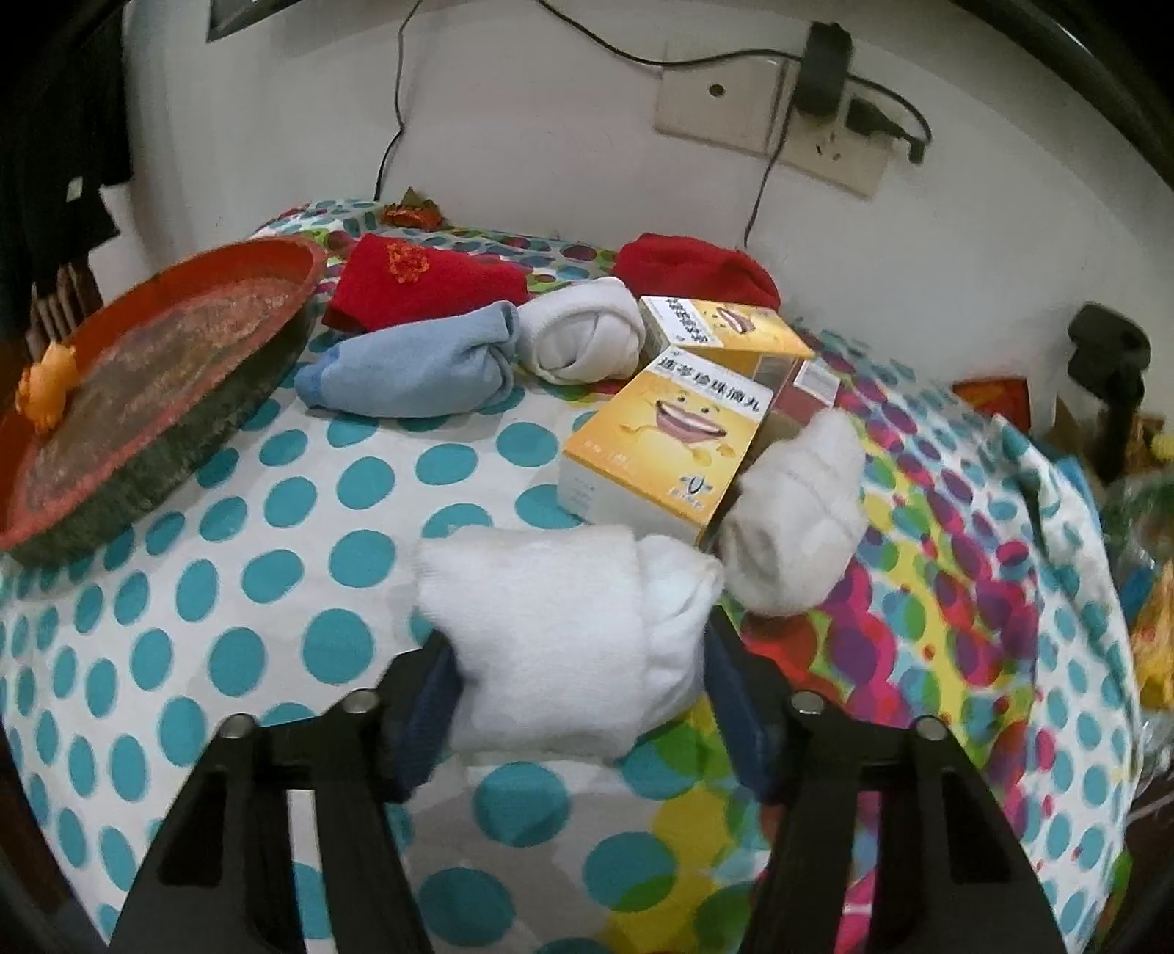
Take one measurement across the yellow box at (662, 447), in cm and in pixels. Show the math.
Actual size: about 5.1 cm
Opposite edges: (595, 414), (732, 481)
Size in pixels = sqrt((732 - 595)^2 + (481 - 414)^2) = 153 px
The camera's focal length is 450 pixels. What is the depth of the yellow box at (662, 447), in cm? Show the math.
Distance = focal length * actual size / size in pixels = 450 * 5.1 / 153 = 15.0 cm
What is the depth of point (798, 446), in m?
0.134
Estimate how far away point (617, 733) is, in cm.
9.4
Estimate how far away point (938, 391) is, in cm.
27.1
